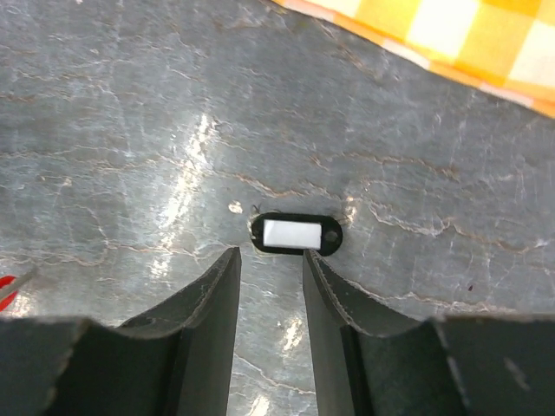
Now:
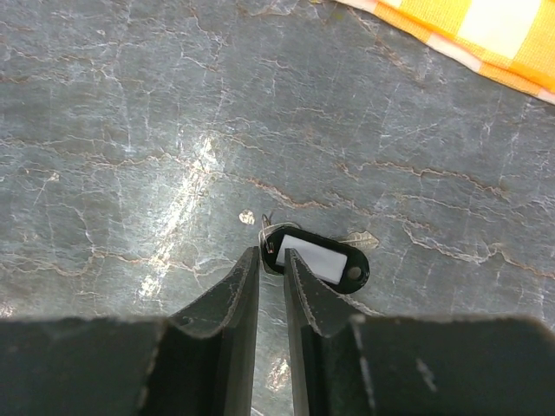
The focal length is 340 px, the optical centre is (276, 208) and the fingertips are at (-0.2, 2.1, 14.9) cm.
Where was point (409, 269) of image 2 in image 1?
[376, 243]
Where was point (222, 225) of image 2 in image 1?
[215, 215]
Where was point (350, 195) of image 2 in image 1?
[323, 183]
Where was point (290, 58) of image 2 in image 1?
[263, 65]
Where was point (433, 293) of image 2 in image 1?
[397, 262]
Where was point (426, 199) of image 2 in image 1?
[387, 183]
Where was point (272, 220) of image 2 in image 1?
[260, 209]
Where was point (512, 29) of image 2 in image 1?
[454, 31]
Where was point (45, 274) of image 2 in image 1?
[68, 265]
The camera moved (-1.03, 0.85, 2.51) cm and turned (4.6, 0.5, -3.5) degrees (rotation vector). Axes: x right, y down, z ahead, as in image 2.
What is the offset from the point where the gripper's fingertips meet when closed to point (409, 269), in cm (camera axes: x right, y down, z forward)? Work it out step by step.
Match in image 1: (376, 243)
Lens distortion: small
With the camera's turn undone = (376, 243) rotated by (-4.6, -0.5, 3.5) degrees = (371, 277)
Shift in x = 371 - 409 = -38 px
Pixels from centre = 371 - 276 = 95 px
Depth = (focal length × move right - pixels from centre × move ahead) / shift = (340 × (-1.03) - 95 × 2.51) / (-38) = (-350.2 - 238.45) / (-38) = -588.65 / (-38) = 15.5 cm
Right of the camera = (x - centre x) × depth / focal length = (409 - 276) × 15.5 / 340 = 6.1 cm
Down from the camera = (y - centre y) × depth / focal length = (269 - 208) × 15.5 / 340 = 2.8 cm
From the fingertips = (right, down, depth) - fingertips = (6.1, 2.8, 15.5) - (-0.2, 2.1, 14.9) = (6.3, 0.7, 0.6) cm
Between the fingers? no
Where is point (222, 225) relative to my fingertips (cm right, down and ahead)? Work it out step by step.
Match in image 1: (215, 215)
Lens distortion: small
With the camera's turn undone = (215, 215) rotated by (-4.6, -0.5, 3.5) degrees = (211, 239)
Shift in y = 239 - 225 = 14 px
Pixels from centre = 239 - 208 = 31 px
Depth = (focal length × move down - pixels from centre × move ahead) / shift = (340 × 0.85 - 31 × 2.51) / 14 = (289 - 77.81) / 14 = 211.19 / 14 = 15.1 cm
Right of the camera = (x - centre x) × depth / focal length = (222 - 276) × 15.1 / 340 = -2.4 cm
Down from the camera = (y - centre y) × depth / focal length = (225 - 208) × 15.1 / 340 = 0.8 cm
From the fingertips = (right, down, depth) - fingertips = (-2.4, 0.8, 15.1) - (-0.2, 2.1, 14.9) = (-2.2, -1.3, 0.2) cm
Between the fingers? maybe
